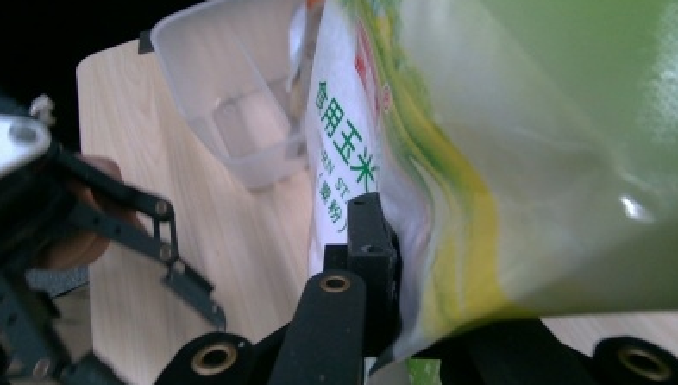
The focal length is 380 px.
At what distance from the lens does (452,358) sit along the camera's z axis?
0.066 meters

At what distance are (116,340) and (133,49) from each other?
1.157 feet

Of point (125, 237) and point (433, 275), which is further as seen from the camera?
point (125, 237)

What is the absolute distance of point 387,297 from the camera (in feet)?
0.259

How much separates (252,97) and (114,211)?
0.738 ft

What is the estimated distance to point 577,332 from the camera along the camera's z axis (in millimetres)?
231

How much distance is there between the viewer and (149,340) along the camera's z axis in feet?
0.857

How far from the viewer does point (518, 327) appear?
6.0cm

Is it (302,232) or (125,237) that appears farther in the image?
(302,232)

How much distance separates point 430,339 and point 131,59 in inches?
19.55

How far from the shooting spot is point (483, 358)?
0.180 feet

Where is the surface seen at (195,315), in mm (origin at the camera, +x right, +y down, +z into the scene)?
(-101, 87, 267)

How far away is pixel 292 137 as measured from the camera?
0.284 metres

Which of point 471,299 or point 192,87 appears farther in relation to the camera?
point 192,87

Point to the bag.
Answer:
(516,144)

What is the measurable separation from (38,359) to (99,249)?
0.056m

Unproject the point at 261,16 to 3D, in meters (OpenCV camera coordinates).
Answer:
(-0.071, -0.162, 0.347)

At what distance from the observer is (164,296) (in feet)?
0.910
